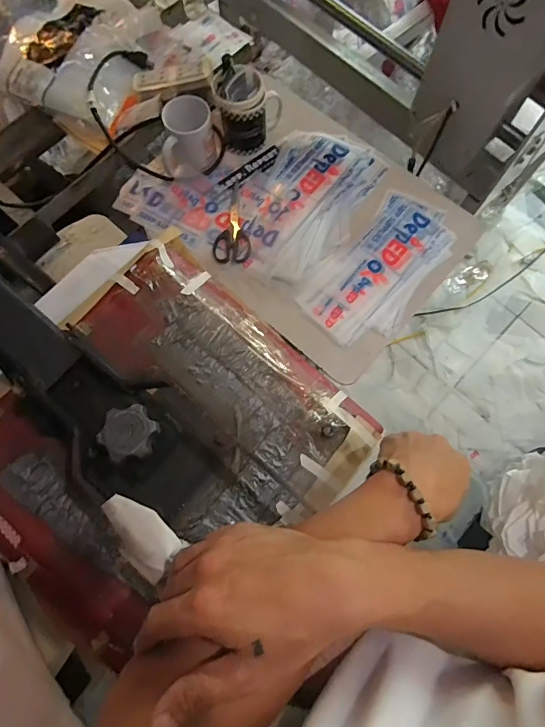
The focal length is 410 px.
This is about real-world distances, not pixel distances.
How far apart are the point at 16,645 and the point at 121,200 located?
0.678 meters

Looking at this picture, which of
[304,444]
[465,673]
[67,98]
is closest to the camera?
[465,673]

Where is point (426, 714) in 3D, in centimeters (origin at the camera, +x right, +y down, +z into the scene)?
(10.1, 23.1, 26.9)

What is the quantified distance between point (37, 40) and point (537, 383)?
5.303ft

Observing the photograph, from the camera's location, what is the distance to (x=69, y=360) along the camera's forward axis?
1.320 feet

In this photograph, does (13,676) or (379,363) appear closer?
(13,676)

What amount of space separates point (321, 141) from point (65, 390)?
2.097 feet

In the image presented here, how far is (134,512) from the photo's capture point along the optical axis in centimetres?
35.0

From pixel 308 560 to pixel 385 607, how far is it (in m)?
0.053

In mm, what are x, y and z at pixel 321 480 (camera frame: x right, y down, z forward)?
(56, 133, 463)

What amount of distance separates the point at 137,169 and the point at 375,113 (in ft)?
1.832

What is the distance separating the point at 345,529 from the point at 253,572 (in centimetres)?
8.6

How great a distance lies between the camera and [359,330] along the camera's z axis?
663mm

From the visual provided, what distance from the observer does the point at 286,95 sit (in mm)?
764

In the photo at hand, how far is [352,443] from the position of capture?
470 millimetres

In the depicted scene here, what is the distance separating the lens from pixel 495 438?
133.7 cm

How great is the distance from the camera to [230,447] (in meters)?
0.455

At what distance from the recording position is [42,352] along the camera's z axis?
0.390 metres

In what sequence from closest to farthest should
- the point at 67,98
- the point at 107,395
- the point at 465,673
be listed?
the point at 465,673 → the point at 107,395 → the point at 67,98

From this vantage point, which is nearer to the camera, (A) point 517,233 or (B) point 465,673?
(B) point 465,673

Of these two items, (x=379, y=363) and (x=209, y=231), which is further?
(x=379, y=363)

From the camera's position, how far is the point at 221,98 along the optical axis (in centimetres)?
66.0

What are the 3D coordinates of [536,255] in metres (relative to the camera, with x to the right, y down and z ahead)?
(0.979, -0.401, 1.517)
